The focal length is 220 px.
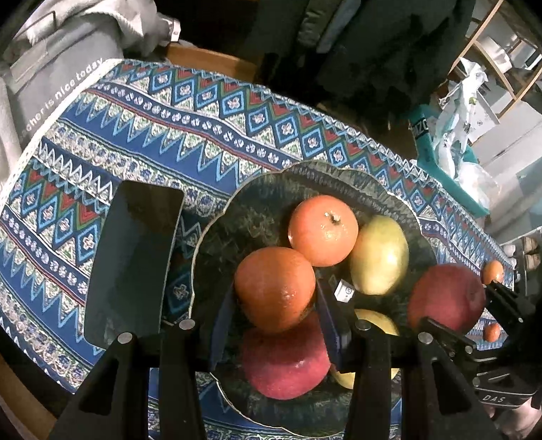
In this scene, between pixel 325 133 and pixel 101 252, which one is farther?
pixel 325 133

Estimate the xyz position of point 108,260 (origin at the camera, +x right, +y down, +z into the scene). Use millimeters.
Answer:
(-143, 34, 148)

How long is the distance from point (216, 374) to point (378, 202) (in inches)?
8.44

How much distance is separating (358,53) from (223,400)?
0.536 metres

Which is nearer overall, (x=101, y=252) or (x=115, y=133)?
(x=101, y=252)

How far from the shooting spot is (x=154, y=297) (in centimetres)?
15.0

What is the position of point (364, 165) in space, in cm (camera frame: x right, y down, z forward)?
(12.2, -7.2, 25.9)

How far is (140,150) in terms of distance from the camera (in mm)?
191

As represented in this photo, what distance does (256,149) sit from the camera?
0.758ft

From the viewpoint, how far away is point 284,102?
0.247 m

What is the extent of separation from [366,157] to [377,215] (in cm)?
9.9

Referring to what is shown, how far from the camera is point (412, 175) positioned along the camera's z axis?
11.00 inches

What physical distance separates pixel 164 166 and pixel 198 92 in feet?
0.345

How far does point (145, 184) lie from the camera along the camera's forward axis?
184mm

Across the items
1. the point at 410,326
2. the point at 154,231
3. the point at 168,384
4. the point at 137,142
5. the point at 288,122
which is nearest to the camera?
the point at 168,384

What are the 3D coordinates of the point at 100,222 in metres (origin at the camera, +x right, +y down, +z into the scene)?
(-0.163, 0.001, 0.160)

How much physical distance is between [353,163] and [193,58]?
633 mm

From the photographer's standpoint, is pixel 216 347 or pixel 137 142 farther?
pixel 137 142

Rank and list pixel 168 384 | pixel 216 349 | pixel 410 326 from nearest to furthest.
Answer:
pixel 168 384
pixel 216 349
pixel 410 326

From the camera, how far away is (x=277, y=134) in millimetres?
238

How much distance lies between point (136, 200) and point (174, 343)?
0.159m

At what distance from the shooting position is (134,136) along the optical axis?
0.192 meters

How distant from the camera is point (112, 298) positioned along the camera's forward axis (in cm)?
13.7
